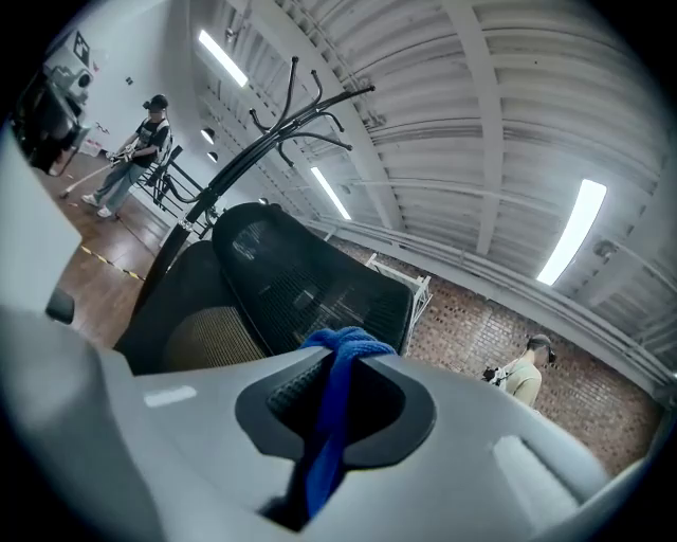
depth to pixel (288, 263) ... 0.23 m
distance from camera to pixel (447, 136) ... 1.18 m
depth of pixel (248, 149) ... 0.37 m
nearest pick (pixel (462, 361), pixel (431, 213)) ... Pixel (462, 361)
true distance pixel (248, 149) to pixel (431, 213) ... 2.64 m
pixel (364, 178) range from camera ... 2.24 m
